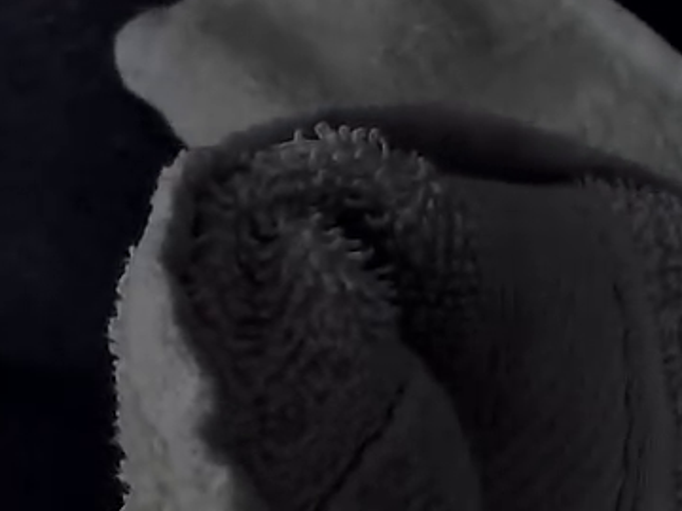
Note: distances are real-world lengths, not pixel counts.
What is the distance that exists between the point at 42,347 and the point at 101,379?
3.0 cm

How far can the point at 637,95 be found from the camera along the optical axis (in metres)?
0.187

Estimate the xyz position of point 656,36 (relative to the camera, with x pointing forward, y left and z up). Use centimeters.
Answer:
(20.8, -6.8, 4.7)

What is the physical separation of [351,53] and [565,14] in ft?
0.159

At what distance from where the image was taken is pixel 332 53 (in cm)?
22.6

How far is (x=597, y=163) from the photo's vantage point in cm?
17.2

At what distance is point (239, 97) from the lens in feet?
0.736

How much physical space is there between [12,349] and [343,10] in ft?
0.565

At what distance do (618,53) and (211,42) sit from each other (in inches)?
3.55

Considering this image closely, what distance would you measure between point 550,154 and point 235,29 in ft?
0.291

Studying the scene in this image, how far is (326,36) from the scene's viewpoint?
0.228m

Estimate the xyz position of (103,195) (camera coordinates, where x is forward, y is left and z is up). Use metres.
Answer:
(0.315, 0.072, 0.019)

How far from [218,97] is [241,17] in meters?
0.021

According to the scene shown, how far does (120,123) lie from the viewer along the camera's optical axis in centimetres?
31.5

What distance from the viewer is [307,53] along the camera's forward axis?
22.7cm

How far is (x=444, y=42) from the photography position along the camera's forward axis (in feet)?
0.728

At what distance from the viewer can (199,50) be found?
0.229 meters

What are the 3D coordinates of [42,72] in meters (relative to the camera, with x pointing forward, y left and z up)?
(0.344, 0.101, 0.064)
